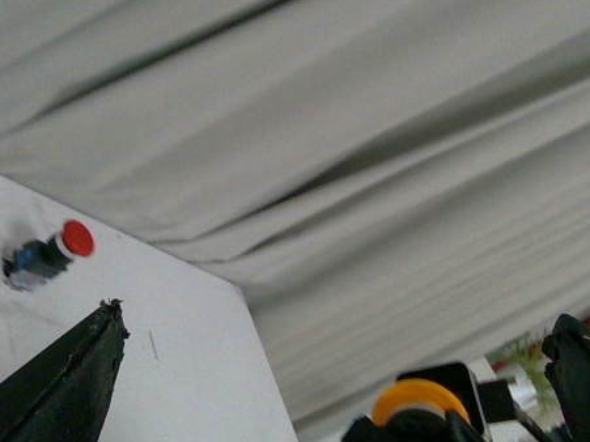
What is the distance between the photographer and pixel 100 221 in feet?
2.164

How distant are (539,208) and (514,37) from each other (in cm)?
51.7

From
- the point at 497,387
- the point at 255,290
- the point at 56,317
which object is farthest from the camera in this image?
the point at 255,290

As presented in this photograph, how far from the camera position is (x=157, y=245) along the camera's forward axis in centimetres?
76.3

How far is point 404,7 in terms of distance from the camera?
0.478 m

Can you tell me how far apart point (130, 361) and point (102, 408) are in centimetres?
52.8

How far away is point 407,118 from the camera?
2.134 feet

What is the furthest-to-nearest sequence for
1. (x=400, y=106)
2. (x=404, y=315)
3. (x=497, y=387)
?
(x=404, y=315) > (x=400, y=106) > (x=497, y=387)

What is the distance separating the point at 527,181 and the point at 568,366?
3.034ft

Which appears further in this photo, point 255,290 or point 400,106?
point 255,290

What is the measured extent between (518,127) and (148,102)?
550mm

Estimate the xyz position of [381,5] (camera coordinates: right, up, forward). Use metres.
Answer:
(0.078, 0.196, 0.467)

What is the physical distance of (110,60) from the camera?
423 mm

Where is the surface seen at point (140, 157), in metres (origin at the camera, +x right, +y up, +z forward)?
(-0.165, 0.068, 0.552)

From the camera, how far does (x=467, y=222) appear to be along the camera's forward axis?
3.197ft

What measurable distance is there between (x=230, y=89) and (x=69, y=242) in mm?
207

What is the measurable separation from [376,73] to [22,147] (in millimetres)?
369

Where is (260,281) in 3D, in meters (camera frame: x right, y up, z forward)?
(-0.066, -0.116, 1.009)

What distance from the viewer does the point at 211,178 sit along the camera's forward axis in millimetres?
641

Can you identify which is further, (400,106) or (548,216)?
(548,216)

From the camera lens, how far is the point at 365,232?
96.0 cm

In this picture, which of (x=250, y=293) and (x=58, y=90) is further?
(x=250, y=293)

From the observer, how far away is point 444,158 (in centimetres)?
79.7
